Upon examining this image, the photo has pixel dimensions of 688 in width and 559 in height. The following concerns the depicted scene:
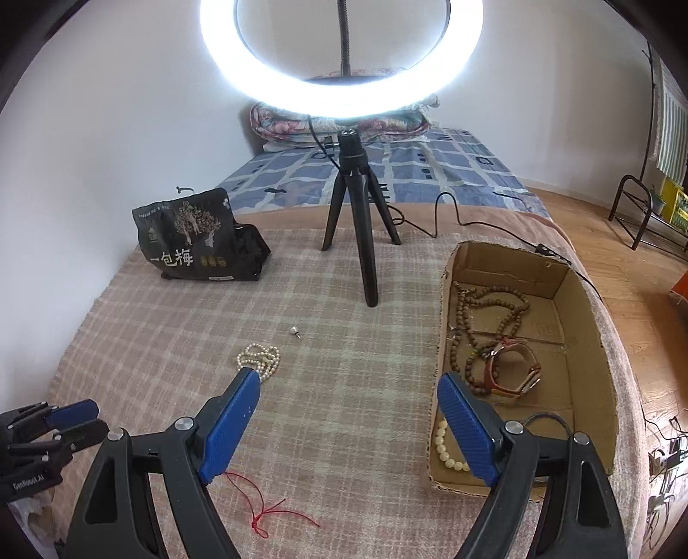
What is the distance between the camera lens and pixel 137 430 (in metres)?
0.21

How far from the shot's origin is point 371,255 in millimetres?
308

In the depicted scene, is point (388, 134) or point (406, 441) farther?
point (388, 134)

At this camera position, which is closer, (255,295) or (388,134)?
(255,295)

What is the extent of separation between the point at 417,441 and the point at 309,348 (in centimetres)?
14.8

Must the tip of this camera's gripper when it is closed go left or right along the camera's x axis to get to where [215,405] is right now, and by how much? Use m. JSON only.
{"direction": "left", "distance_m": 0.048}

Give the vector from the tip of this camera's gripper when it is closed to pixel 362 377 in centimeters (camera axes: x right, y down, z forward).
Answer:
(1.5, 4.1, 12.3)

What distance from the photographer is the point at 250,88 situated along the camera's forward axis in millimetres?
180

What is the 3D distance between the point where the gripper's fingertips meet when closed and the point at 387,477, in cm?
12.8

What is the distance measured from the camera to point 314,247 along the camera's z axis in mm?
413

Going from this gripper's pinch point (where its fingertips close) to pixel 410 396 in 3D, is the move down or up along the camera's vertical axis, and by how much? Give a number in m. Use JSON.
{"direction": "down", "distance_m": 0.055}

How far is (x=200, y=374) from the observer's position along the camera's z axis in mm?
270

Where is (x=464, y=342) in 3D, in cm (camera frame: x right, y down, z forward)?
(12.4, 4.6, 25.6)

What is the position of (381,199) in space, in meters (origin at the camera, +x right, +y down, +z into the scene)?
(0.045, -0.128, 0.323)

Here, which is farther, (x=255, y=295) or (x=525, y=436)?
(x=255, y=295)

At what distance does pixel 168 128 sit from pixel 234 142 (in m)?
0.37

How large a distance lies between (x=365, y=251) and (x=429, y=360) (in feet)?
0.47

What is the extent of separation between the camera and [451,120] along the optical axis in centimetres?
114.4

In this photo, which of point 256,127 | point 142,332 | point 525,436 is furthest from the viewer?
point 256,127

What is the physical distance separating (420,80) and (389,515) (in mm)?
377

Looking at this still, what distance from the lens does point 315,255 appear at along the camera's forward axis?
397 millimetres

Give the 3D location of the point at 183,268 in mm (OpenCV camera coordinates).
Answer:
(-268, -50, 377)

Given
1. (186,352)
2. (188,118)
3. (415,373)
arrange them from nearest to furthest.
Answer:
(415,373) → (186,352) → (188,118)

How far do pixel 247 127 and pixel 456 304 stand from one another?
112.5 cm

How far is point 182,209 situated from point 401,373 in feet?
1.15

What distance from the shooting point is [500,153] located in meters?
1.20

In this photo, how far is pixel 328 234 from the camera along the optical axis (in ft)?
1.27
